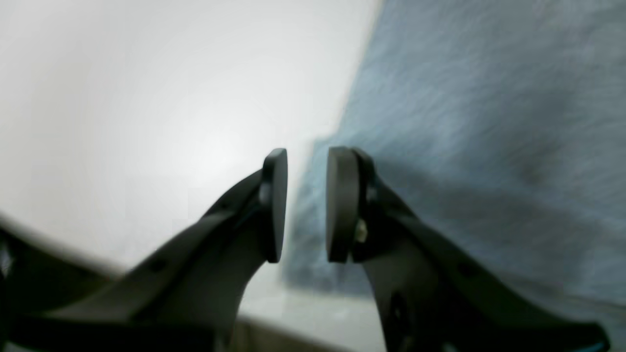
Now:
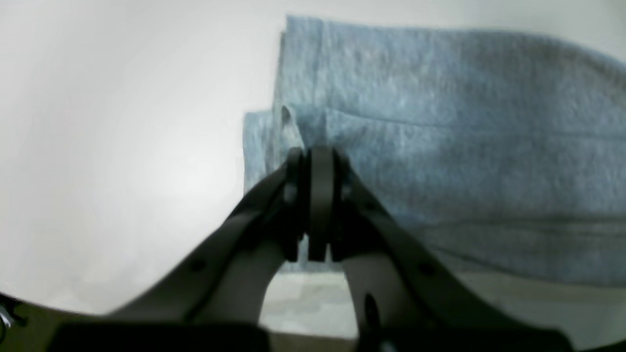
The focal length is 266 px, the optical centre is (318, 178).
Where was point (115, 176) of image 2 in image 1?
[177, 138]
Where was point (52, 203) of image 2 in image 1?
[113, 149]
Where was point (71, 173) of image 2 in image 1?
[138, 127]
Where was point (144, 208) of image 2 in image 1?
[195, 172]
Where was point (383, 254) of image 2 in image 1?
on the gripper
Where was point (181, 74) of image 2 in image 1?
[259, 62]
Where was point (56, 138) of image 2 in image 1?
[132, 93]
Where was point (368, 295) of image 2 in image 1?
on the gripper
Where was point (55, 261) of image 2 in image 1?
[102, 201]
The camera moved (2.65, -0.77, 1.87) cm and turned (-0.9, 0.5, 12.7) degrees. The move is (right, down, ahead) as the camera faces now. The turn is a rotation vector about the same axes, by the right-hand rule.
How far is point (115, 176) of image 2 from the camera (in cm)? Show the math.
Same point in image 1: (177, 138)
Lens distortion: small
Without the rotation = (177, 138) rotated by (0.9, -0.5, -12.7) degrees = (168, 166)
Disparity in x = 168 - 115 = 53 px
Pixels from centre = 168 - 318 = -150 px
Depth = (focal length × move right - pixels from centre × move ahead) / disparity = (266 × 2.65 - (-150) × 1.87) / 53 = (704.9 - (-280.5)) / 53 = 985.4 / 53 = 18.6 cm
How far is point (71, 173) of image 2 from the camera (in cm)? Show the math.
Same point in image 1: (138, 127)
Lens distortion: small
Without the rotation = (138, 127) rotated by (0.9, -0.5, -12.7) degrees = (127, 164)
Disparity in x = 127 - 71 = 56 px
Pixels from centre = 127 - 318 = -191 px
Depth = (focal length × move right - pixels from centre × move ahead) / disparity = (266 × 2.65 - (-191) × 1.87) / 56 = (704.9 - (-357.17)) / 56 = 1062.07 / 56 = 19.0 cm
